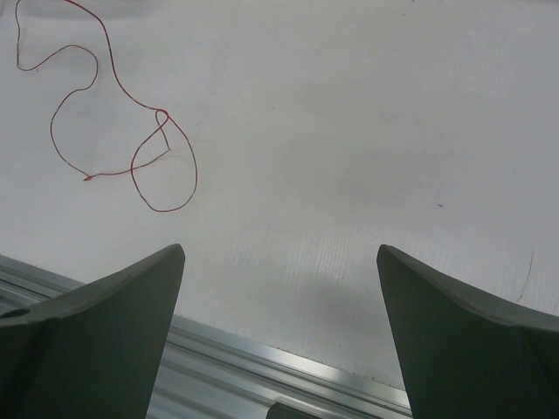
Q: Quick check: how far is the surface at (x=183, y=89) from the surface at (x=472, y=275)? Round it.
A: Roughly 40 cm
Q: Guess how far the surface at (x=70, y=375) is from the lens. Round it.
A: Roughly 7 cm
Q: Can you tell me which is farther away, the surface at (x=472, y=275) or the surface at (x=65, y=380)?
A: The surface at (x=472, y=275)
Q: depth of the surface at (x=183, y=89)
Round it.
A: Roughly 44 cm
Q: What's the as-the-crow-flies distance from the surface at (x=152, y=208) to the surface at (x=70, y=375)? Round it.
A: Roughly 37 cm
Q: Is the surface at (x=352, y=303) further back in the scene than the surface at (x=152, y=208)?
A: No
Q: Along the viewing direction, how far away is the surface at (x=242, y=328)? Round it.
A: Roughly 37 cm
